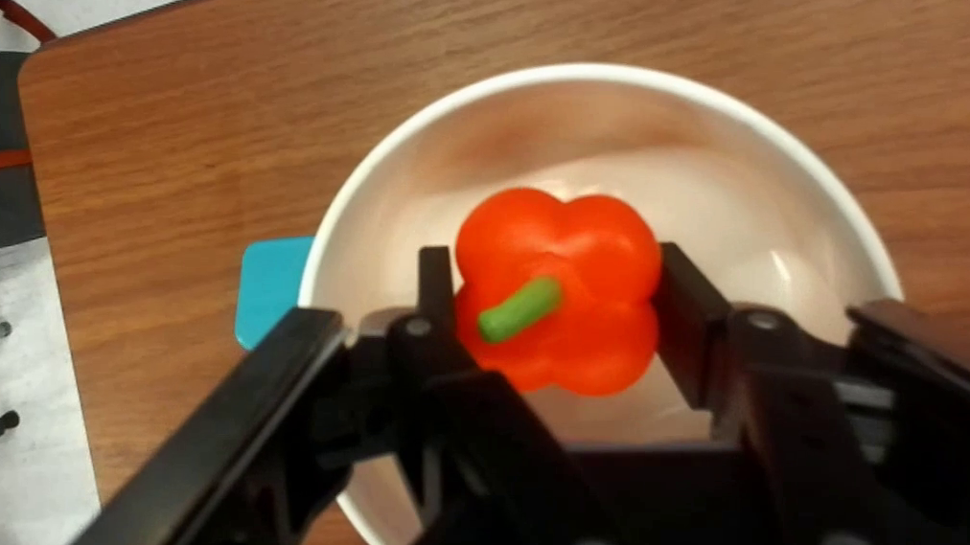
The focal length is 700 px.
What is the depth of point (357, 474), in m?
0.165
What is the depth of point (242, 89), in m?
0.239
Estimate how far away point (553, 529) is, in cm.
7.2
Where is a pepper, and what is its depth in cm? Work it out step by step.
Location: (573, 299)
Edge pixels: (553, 385), (559, 199)
Apparent size = sqrt((559 - 553)^2 + (385 - 199)^2) = 186 px
Physical size: about 4.1 cm
Depth = focal length * physical size / apparent size = 700 * 4.1 / 186 = 15.4 cm
